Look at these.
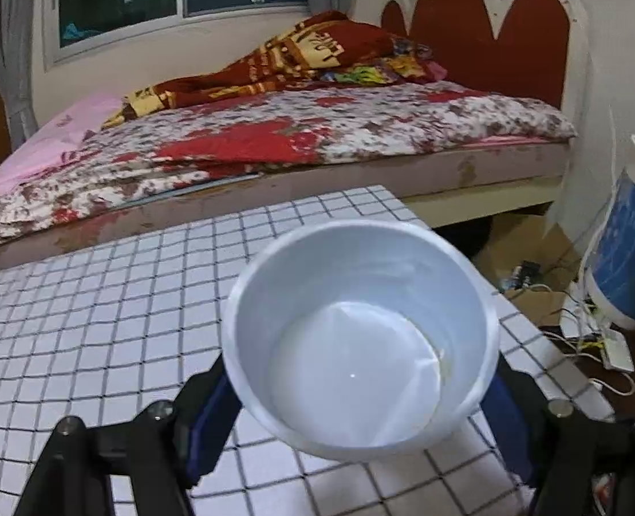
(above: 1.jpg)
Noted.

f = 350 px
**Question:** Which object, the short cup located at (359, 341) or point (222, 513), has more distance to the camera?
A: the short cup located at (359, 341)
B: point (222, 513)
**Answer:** B

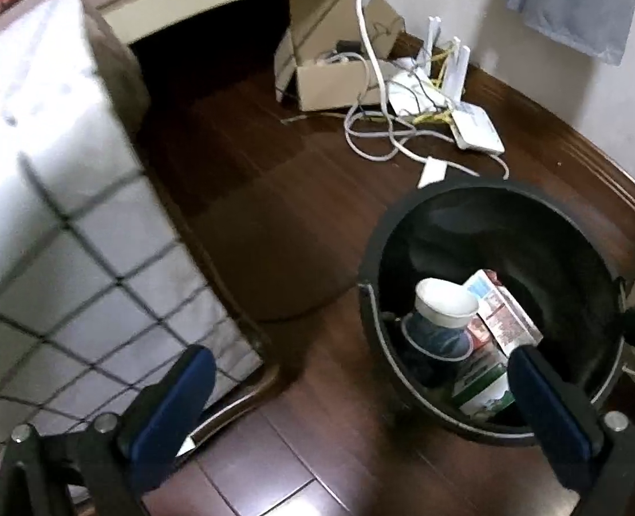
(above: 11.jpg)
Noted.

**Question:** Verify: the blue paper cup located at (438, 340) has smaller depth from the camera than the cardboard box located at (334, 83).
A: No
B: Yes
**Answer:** B

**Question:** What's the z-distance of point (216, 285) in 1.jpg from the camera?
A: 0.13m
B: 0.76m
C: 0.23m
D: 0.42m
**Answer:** D

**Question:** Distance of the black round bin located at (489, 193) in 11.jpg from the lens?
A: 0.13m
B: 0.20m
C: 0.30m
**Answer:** C

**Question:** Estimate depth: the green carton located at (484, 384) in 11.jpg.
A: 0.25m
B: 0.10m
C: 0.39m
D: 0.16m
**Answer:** A

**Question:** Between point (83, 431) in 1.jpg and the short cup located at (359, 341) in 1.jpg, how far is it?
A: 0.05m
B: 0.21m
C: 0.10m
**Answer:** C

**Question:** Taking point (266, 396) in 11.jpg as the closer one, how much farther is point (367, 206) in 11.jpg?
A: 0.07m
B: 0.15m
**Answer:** B

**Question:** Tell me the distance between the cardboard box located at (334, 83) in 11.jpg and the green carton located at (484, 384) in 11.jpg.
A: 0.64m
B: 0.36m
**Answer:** A

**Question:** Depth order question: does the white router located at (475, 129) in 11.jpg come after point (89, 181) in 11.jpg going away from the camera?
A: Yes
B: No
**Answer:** A

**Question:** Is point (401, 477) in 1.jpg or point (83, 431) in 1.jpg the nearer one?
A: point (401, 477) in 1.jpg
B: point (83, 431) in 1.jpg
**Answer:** B

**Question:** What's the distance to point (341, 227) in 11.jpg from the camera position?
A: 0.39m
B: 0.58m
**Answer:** B

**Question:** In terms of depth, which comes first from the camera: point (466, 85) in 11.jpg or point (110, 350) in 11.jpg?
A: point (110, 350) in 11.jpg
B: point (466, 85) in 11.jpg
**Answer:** A

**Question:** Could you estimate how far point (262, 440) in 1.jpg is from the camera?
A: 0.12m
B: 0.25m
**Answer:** B

